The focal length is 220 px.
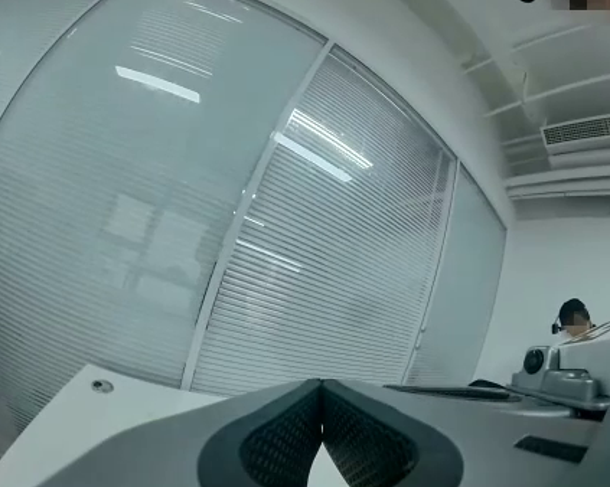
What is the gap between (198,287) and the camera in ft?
2.139

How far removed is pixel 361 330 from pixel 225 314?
1.912 feet

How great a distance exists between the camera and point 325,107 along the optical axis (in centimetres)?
88.0

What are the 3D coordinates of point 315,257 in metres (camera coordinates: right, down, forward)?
(0.038, 0.052, 0.827)

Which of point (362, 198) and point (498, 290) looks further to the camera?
point (498, 290)

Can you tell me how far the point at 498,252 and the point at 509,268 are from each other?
0.751 ft

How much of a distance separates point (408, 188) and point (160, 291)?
46.06 inches

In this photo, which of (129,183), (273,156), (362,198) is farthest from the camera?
(362,198)

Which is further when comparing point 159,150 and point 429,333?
point 429,333

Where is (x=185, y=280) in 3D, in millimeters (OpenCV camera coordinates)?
(-379, 108, 636)

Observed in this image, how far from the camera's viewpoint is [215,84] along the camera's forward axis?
68.8 cm

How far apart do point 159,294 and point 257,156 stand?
0.560 m

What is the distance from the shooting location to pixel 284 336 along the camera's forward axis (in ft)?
2.489

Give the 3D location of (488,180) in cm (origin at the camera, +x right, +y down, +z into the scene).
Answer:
(149.9, -57.4, 146.6)

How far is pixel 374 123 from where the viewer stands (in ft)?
3.246

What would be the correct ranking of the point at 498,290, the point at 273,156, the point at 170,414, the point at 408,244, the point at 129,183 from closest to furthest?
the point at 170,414 < the point at 129,183 < the point at 273,156 < the point at 408,244 < the point at 498,290

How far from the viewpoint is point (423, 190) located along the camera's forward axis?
43.69 inches

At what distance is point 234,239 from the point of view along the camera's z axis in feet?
2.298

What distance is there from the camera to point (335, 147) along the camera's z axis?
2.920 feet

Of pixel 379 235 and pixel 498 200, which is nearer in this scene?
pixel 379 235

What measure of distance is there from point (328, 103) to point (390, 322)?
1.054 meters

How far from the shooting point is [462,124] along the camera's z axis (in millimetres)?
1343

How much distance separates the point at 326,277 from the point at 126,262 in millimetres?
694
